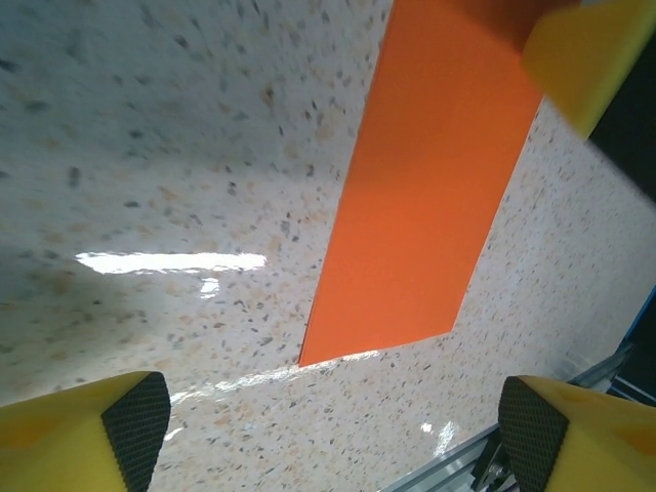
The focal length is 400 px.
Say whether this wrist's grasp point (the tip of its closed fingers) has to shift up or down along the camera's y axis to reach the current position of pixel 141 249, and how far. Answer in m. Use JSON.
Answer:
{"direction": "up", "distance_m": 0.033}

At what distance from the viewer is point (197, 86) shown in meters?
0.088

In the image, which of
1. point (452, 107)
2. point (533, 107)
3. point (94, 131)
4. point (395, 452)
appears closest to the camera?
point (94, 131)

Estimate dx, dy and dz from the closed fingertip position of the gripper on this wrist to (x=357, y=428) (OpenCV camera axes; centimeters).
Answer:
(1.3, 5.7, 10.5)

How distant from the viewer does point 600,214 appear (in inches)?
10.97

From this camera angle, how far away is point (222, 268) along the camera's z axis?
112mm

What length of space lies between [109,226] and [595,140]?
12.0 centimetres

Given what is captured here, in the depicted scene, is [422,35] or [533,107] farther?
[533,107]

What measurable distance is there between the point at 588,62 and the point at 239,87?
0.286 ft

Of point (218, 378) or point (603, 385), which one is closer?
point (218, 378)

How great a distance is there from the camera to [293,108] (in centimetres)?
10.4

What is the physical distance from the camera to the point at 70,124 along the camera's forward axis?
0.077 meters

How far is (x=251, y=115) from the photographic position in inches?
3.88

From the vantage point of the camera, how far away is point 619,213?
304 millimetres

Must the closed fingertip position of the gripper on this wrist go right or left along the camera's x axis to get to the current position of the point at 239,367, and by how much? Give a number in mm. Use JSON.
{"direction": "left", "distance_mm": 31}

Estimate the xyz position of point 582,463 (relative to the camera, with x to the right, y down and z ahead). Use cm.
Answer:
(4.1, 3.5, 6.4)

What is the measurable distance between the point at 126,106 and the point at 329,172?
0.058 m

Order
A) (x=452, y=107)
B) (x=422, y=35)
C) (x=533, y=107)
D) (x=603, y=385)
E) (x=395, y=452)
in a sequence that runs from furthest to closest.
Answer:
(x=603, y=385) > (x=395, y=452) > (x=533, y=107) > (x=452, y=107) > (x=422, y=35)

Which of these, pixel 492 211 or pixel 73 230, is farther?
pixel 492 211

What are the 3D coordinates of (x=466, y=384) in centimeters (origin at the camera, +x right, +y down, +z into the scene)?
(9.2, 9.2, 26.2)

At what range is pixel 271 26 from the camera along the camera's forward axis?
9.2cm

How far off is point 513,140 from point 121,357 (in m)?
0.169

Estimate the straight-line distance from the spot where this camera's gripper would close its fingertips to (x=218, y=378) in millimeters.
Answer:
52

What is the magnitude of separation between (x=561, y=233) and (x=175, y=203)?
0.786 ft

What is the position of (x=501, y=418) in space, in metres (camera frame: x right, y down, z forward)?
(0.040, 0.040, 0.092)

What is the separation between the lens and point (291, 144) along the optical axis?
0.109 metres

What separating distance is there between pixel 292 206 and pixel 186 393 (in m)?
0.067
